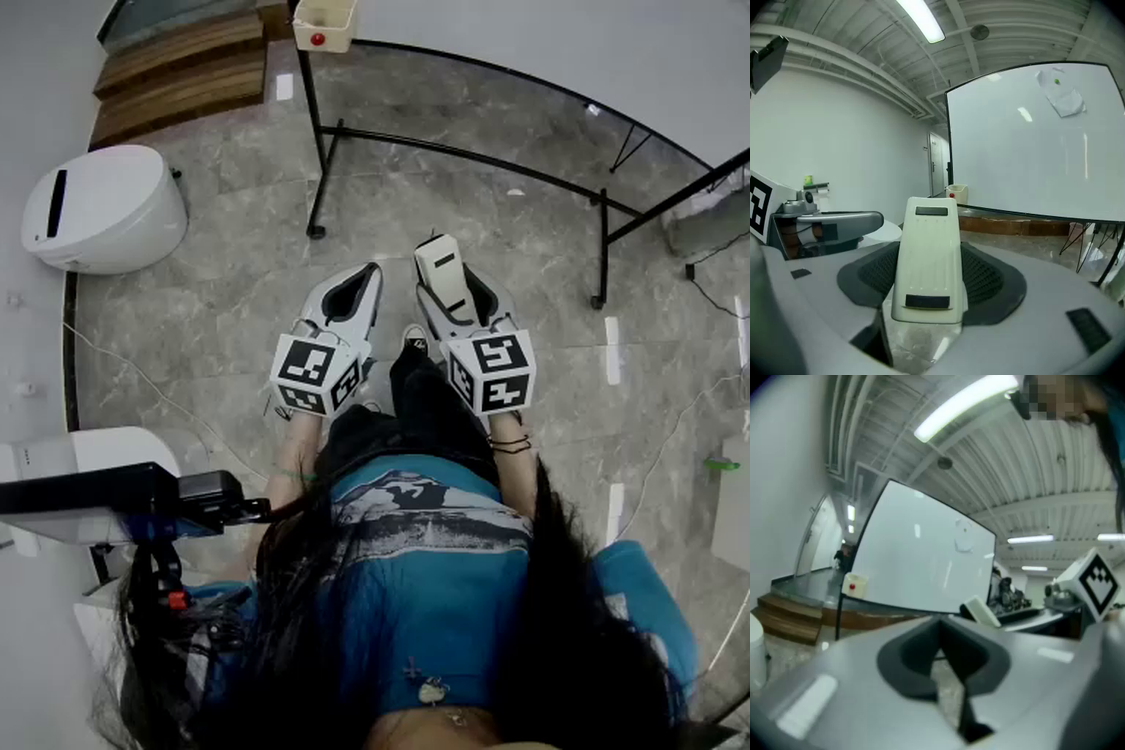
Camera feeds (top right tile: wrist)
(1) Estimate depth: the point at [891, 203]. [cm]
Solution: Roughly 196.1 centimeters.
(2) Tell which is farther away: the whiteboard at pixel [1025, 161] or the point at [962, 109].
Solution: The point at [962, 109].
(3) What's the distance to the point at [992, 226] from the camera position in cm?
Solution: Roughly 173.8 centimeters.
(4) Camera distance of the point at [888, 186] in cm?
Solution: Roughly 189.9 centimeters.
(5) From the camera, how far is the point at [862, 98] in cm?
Solution: Roughly 129.3 centimeters.
(6) Roughly how far is the whiteboard at pixel [1025, 161] from the point at [1009, 119] in the actual scene in cm?
Solution: Roughly 24.5 centimeters.
(7) distance from the point at [862, 98] to the point at [888, 186] in cm?
Solution: Roughly 160.4 centimeters.
(8) Give me the depth of the point at [915, 252]. [cm]
Solution: Roughly 7.9 centimeters.
